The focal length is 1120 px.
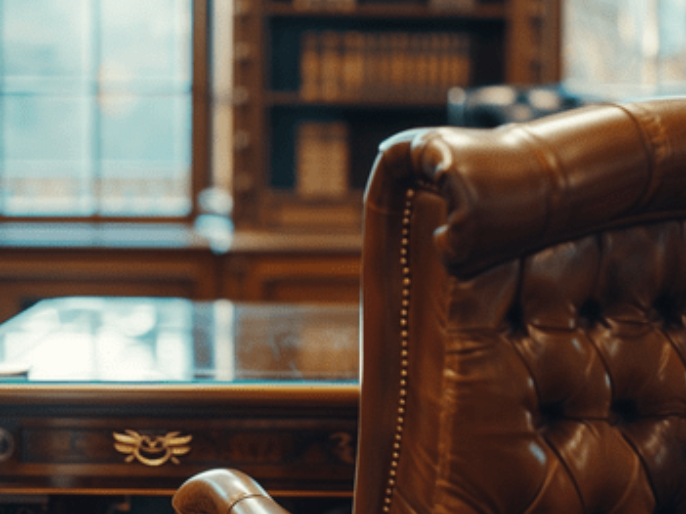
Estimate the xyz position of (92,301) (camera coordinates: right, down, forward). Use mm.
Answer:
(-595, 107, 2682)

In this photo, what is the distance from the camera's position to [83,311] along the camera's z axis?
2.51 metres

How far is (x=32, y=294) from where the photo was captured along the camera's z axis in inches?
179

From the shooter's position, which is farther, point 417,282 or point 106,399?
point 106,399

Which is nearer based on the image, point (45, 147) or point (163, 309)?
point (163, 309)

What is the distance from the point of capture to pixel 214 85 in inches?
192

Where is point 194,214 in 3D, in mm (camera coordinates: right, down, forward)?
(-639, -185, 4858)

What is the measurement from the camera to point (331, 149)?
4688 millimetres

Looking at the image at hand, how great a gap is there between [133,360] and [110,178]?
10.3 feet

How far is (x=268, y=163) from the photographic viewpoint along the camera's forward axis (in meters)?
4.77

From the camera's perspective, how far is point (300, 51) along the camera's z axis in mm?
4840

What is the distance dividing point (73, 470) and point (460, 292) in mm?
894

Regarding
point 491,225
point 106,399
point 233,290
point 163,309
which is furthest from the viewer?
point 233,290

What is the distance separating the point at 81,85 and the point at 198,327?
9.38 ft

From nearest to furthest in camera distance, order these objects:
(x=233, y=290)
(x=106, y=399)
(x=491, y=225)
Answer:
(x=491, y=225) → (x=106, y=399) → (x=233, y=290)

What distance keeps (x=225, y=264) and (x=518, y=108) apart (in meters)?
1.45

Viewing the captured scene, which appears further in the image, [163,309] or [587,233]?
[163,309]

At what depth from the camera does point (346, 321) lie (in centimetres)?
242

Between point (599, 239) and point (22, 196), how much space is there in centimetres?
419

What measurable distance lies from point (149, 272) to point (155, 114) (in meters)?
0.77

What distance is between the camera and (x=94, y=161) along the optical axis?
4.89m

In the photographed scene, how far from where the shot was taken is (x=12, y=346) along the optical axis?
1.97 meters

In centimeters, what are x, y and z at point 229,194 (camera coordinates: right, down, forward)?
(-48, -26, 477)
